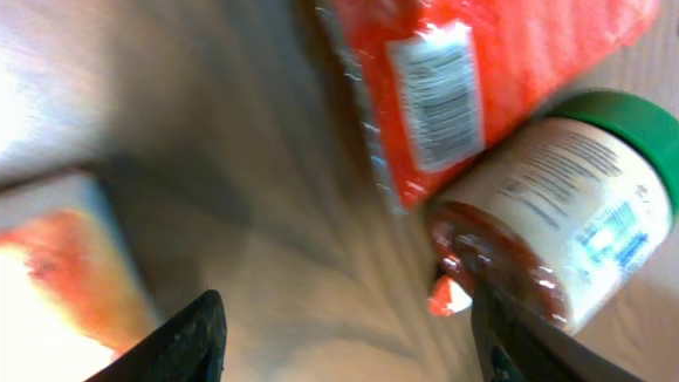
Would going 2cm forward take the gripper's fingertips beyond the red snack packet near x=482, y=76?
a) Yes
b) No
b
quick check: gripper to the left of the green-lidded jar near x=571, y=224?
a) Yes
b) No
a
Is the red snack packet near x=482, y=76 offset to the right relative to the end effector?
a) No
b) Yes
b
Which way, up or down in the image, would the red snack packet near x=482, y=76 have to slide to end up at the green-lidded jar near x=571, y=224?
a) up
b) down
b
